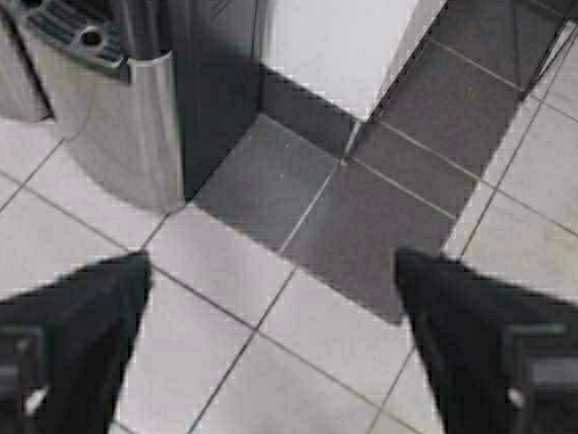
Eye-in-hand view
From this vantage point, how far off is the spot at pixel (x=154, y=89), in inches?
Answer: It's about 38.0 in away.
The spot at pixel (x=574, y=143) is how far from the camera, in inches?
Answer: I'd estimate 60.2 in.
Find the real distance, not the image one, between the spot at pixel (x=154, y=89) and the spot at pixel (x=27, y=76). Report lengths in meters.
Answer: About 0.424 m apart.
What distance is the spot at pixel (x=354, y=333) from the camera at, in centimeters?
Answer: It's about 130.2 cm away.
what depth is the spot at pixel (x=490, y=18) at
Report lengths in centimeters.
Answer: Its depth is about 163.6 cm.
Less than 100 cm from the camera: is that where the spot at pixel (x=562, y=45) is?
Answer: no
